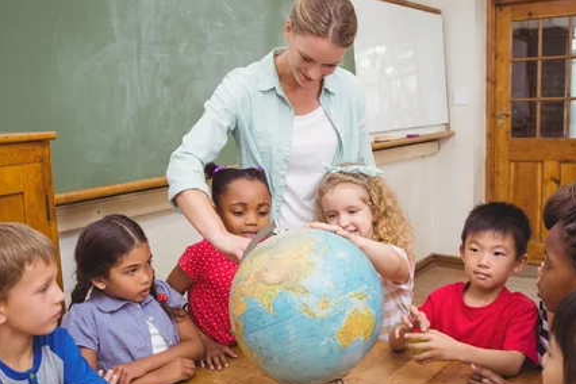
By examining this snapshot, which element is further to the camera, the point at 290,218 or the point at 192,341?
the point at 290,218

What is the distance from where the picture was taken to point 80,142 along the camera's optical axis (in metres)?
3.16

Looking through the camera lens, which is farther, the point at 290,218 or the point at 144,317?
the point at 290,218

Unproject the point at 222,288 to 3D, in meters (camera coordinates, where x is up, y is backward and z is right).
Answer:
(-0.36, -2.34, -0.24)

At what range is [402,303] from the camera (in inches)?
94.9

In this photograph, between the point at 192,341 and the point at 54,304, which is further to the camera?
the point at 192,341

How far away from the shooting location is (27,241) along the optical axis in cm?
165

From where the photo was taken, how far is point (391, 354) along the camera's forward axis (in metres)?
1.99

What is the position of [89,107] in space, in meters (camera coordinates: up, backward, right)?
(0.42, -3.19, -0.99)

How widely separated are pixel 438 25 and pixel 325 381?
5.74 metres

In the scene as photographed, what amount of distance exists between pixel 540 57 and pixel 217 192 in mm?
5034

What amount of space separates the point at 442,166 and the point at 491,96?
902 millimetres

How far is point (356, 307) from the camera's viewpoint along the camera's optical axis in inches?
55.3

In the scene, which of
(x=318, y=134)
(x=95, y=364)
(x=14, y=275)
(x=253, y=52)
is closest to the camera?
(x=14, y=275)

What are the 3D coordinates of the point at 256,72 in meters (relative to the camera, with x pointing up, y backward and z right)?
(0.45, -2.41, -0.12)

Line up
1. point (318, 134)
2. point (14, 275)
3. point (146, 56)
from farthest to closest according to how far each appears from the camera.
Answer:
point (146, 56), point (318, 134), point (14, 275)

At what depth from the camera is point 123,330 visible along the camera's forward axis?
2065 mm

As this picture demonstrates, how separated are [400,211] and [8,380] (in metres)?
1.46

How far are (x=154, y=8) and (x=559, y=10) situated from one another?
4.38 metres

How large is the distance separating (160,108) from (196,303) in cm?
147

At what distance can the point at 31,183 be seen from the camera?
7.44ft

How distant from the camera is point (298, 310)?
4.44 ft

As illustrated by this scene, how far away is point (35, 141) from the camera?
7.44 feet
